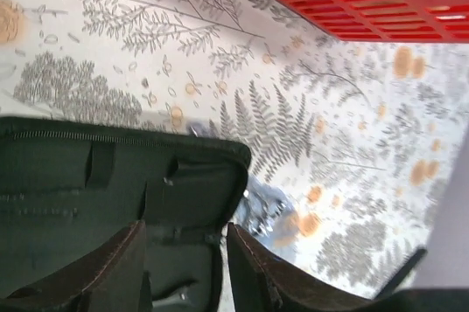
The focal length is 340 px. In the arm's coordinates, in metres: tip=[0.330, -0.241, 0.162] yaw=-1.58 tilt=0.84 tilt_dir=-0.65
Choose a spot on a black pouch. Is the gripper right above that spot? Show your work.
Black pouch: pixel (54, 186)
Going straight down, the gripper lands at: (93, 179)
Error right in the image ≈ -0.026 m
Error up in the image ≈ -0.003 m
Image right, in the arm's axes = (cos(yaw), sin(yaw)) = (cos(-1.58), sin(-1.58)) = (-0.009, -1.000)
Image up, in the arm's axes = (-sin(yaw), cos(yaw)) = (1.000, -0.009)
Move = error right × image right + error up × image up = -0.026 × (-0.009, -1.000) + (-0.003) × (1.000, -0.009) = (-0.003, 0.026) m
Goal = tip + move = (0.330, -0.241) + (-0.003, 0.026) = (0.327, -0.215) m
Length of the move = √((-0.003)² + 0.026²) = 0.026 m
Lined up (within 0.02 m)? 0.026 ≥ 0.02, so no
